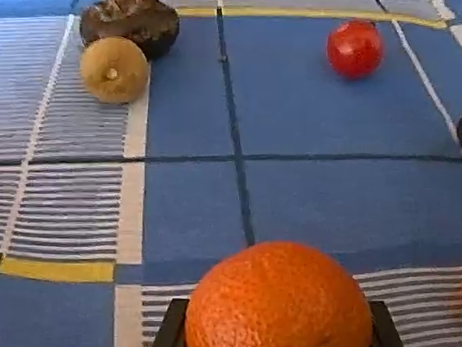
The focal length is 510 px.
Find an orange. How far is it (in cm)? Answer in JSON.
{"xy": [277, 329], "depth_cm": 8.9}
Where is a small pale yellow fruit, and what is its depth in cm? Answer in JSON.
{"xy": [113, 66], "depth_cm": 18.1}
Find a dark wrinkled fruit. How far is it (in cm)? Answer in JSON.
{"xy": [140, 17], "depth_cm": 20.5}
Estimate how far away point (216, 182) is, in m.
0.17
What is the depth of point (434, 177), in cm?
18.6
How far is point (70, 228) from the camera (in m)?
0.15
